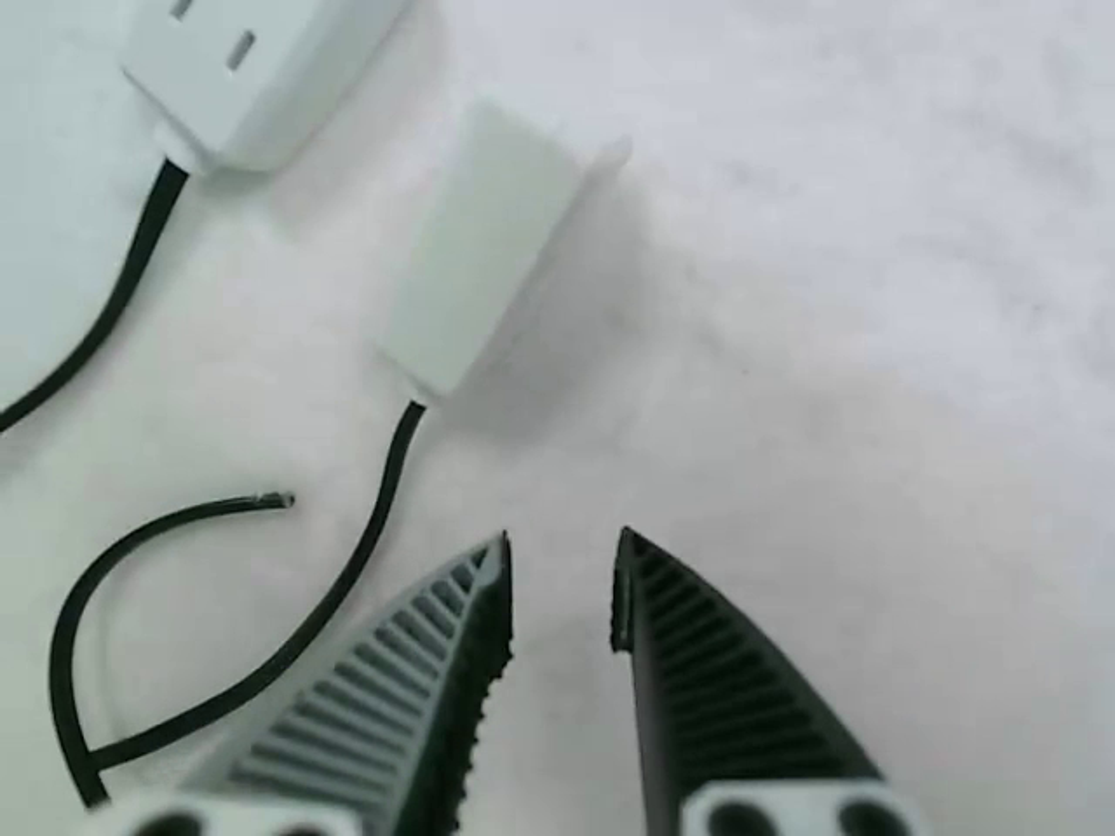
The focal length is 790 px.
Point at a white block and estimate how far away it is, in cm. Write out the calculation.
Position in the image: (479, 246)
Edges: (397, 364), (540, 134)
Apparent size = sqrt((540 - 397)^2 + (364 - 134)^2) = 271 px
Physical size ≈ 4.7 cm
Depth = focal length * physical size / apparent size = 790 * 4.7 / 271 = 13.7 cm
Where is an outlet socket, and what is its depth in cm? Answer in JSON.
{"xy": [262, 68], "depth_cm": 13.7}
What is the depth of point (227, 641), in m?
0.17
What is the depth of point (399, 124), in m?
0.14
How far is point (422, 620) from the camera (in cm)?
11.0
